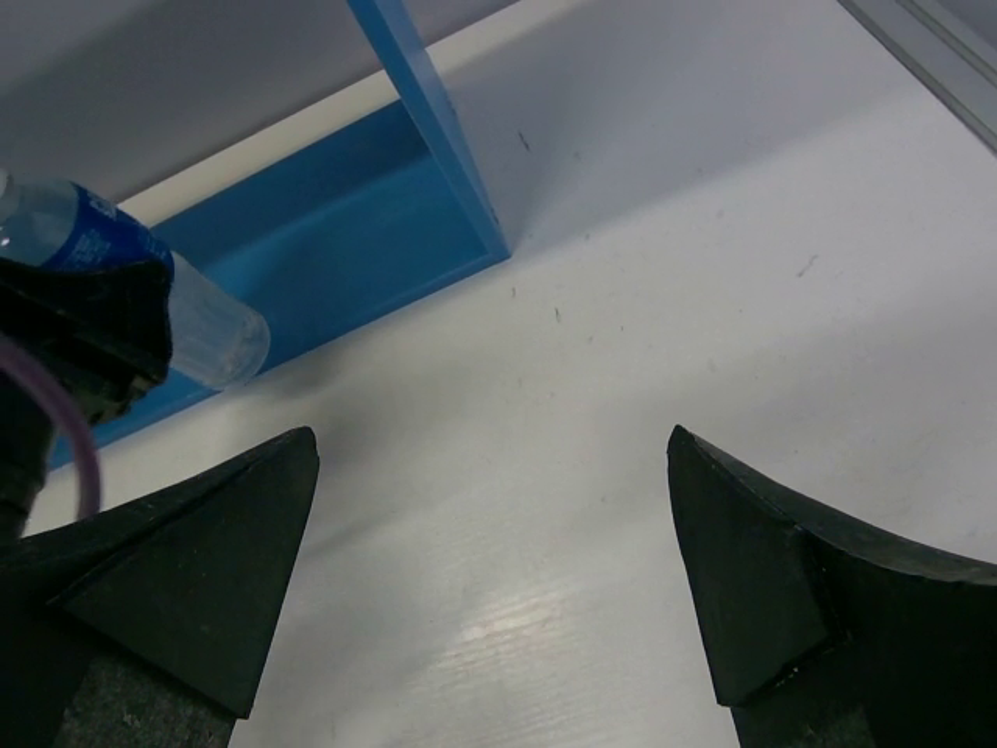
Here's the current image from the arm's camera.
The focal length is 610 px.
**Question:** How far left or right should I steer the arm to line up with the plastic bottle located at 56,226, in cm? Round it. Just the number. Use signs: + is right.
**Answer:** -22

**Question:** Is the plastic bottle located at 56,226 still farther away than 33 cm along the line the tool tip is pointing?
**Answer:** No.

